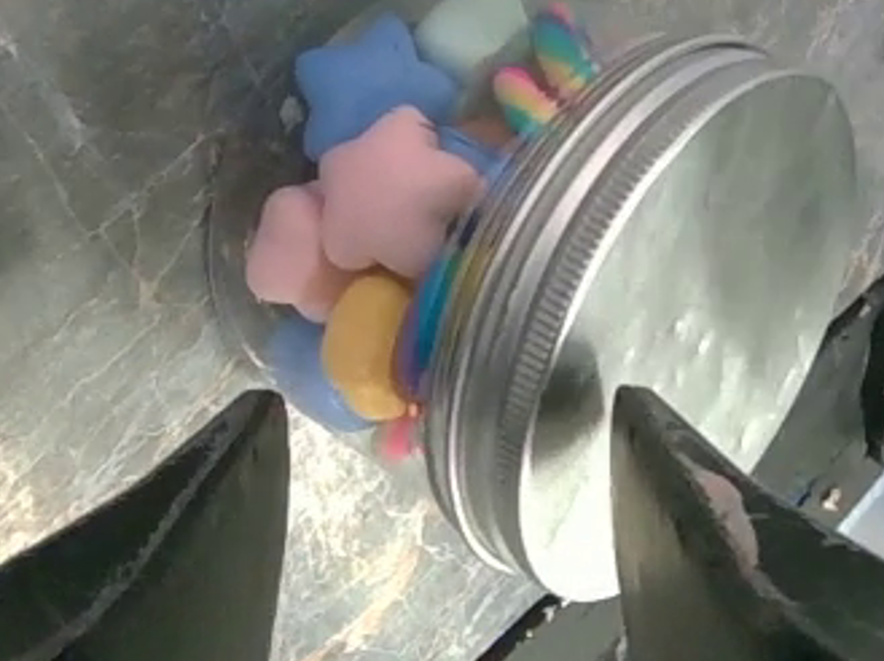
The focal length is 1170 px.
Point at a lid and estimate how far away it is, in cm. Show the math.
Pixel: (673, 288)
Edge pixels: (503, 570), (762, 54)
Apparent span = √((762 − 503)² + (570 − 54)²) = 577 px
Actual span ≈ 7.4 cm
Depth = focal length × actual span ÷ apparent span = 1170 × 7.4 ÷ 577 = 15.0 cm
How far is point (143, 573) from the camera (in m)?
0.087
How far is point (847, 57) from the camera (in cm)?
33.1
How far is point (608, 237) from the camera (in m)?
0.132
